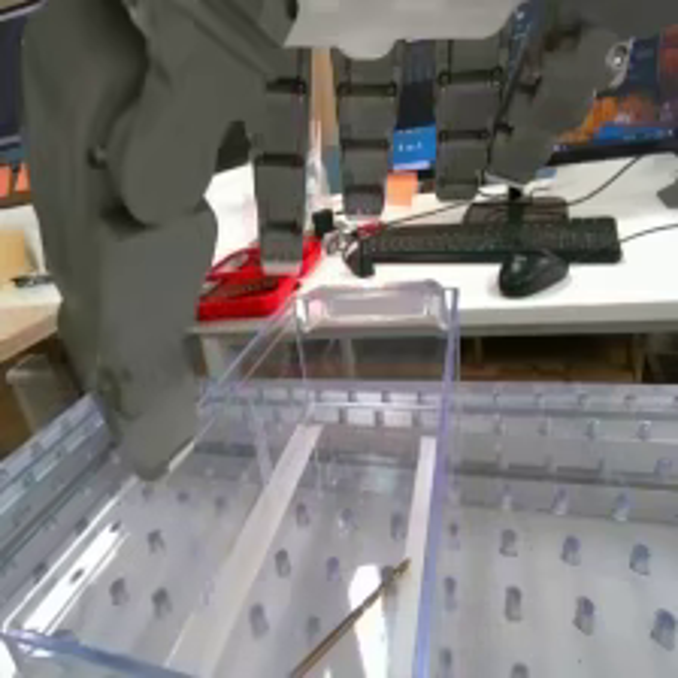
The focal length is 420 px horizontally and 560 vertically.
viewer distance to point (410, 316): 25.1 centimeters.
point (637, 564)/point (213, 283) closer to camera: Point (637, 564).
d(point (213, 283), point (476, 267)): 46.9 centimeters.
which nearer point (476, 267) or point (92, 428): Point (92, 428).
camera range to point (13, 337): 64.1 centimeters.
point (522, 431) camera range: 24.1 centimeters.
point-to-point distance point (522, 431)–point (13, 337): 73.8 centimeters.
